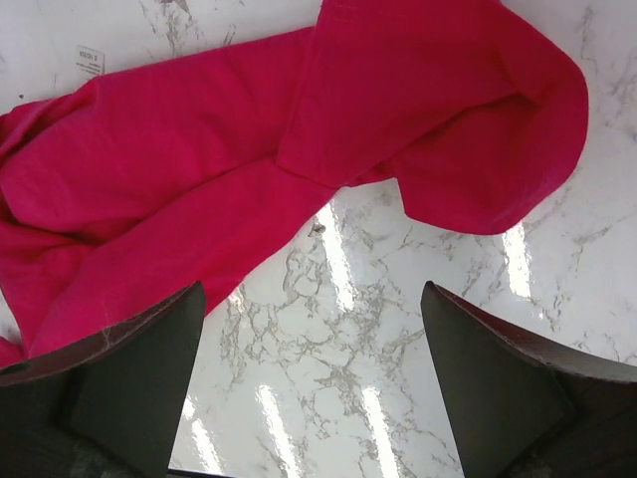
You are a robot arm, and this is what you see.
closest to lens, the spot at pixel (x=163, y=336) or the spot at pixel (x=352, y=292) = the spot at pixel (x=163, y=336)
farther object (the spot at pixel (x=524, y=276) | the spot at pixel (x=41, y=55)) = the spot at pixel (x=41, y=55)
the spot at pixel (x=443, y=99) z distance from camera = 19.1 cm
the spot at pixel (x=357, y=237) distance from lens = 24.4 cm
